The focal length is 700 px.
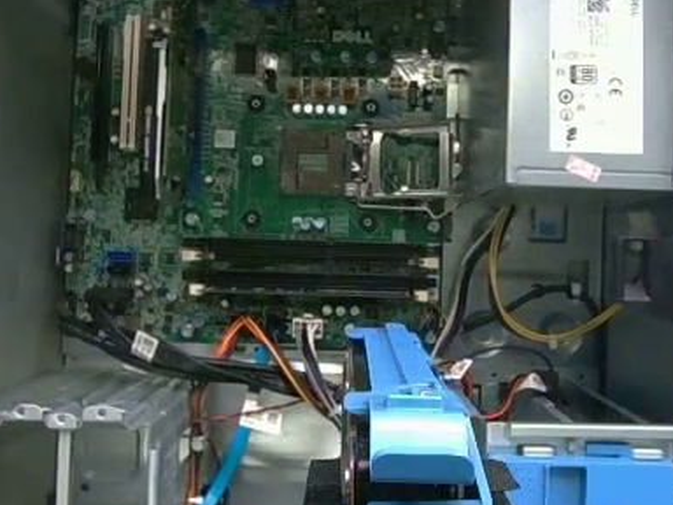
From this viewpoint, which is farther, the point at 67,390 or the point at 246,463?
the point at 246,463

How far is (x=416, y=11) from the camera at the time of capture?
0.447m

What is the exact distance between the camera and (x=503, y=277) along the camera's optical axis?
45.7 cm

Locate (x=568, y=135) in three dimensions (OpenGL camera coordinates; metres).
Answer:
(0.105, 0.052, -0.308)

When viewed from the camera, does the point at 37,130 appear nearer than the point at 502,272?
Yes

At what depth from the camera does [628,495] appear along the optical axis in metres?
0.296

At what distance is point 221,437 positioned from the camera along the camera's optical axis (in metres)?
0.406

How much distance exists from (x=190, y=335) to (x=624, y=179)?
0.914 ft

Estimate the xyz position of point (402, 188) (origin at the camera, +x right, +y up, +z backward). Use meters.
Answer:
(0.041, 0.040, -0.434)

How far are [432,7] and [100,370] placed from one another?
31.6cm

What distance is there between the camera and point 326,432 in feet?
1.510

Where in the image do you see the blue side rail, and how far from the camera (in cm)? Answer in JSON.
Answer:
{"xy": [414, 448], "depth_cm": 12.4}

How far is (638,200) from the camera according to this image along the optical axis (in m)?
0.338

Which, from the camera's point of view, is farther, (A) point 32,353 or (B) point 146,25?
(B) point 146,25

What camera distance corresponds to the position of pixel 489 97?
0.350 m

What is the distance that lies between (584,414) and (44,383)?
29.6 centimetres

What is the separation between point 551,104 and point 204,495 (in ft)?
0.920

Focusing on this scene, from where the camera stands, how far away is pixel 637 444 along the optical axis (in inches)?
11.95
